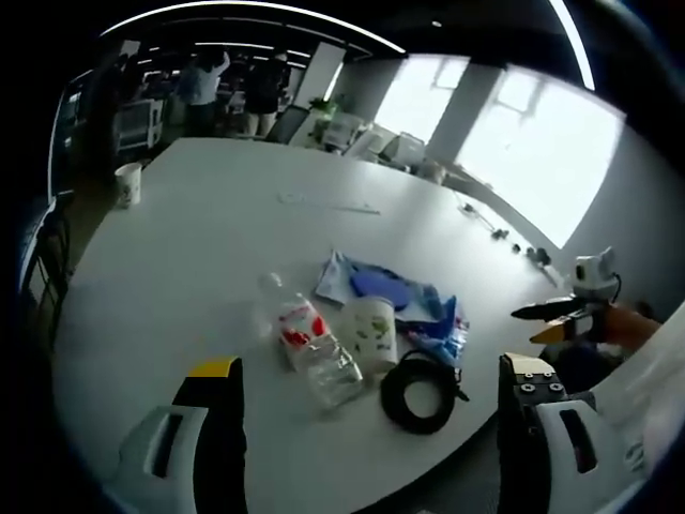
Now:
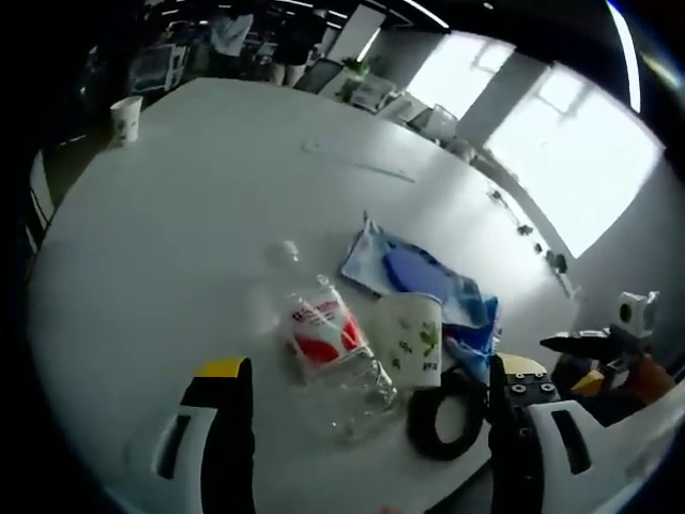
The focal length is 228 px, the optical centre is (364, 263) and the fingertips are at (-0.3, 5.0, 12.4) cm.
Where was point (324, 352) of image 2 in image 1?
[300, 341]
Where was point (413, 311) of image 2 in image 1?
[365, 308]
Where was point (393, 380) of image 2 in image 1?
[356, 359]
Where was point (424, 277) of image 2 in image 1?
[386, 290]
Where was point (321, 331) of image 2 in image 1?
[298, 327]
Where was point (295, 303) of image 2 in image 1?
[280, 310]
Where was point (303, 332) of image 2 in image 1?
[286, 330]
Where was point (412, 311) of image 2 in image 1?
[364, 308]
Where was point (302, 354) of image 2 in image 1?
[289, 347]
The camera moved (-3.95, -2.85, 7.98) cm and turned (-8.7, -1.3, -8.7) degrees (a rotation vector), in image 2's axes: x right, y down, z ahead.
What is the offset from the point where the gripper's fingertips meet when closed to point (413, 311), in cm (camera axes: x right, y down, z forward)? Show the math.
Same point in image 1: (365, 308)
Lens distortion: small
Without the rotation = (365, 308) rotated by (8.7, 1.3, 8.7) degrees = (366, 273)
Shift in x = 366 − 413 = -47 px
Pixels from centre = 366 − 364 = 2 px
Depth = (focal length × move right − pixels from centre × move ahead) / shift = (228 × (-3.95) − 2 × 7.98) / (-47) = (-900.6 − 15.96) / (-47) = -916.56 / (-47) = 19.5 cm
Right of the camera = (x − centre x) × depth / focal length = (413 − 364) × 19.5 / 228 = 4.2 cm
Down from the camera = (y − centre y) × depth / focal length = (311 − 263) × 19.5 / 228 = 4.1 cm
Offset = (right, down, depth) − fingertips = (4.2, 4.1, 19.5) − (-0.3, 5.0, 12.4) = (4.5, -0.9, 7.1) cm
If I closed now, would that point be between the fingertips? no
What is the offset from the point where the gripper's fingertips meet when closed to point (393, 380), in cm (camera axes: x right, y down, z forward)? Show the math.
Same point in image 1: (356, 359)
Lens distortion: too large to triangulate
Depth ≈ 16.9 cm
Right of the camera ≈ 2.4 cm
Down from the camera ≈ 9.6 cm
Offset = (right, down, depth) − fingertips = (2.4, 9.6, 16.9) − (-0.3, 5.0, 12.4) = (2.7, 4.6, 4.5) cm
If I closed now, would that point be between the fingertips? no
